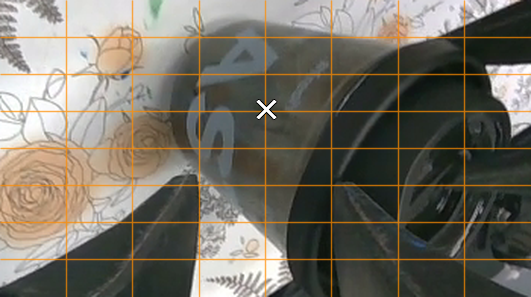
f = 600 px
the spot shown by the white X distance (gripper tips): 0.033 metres
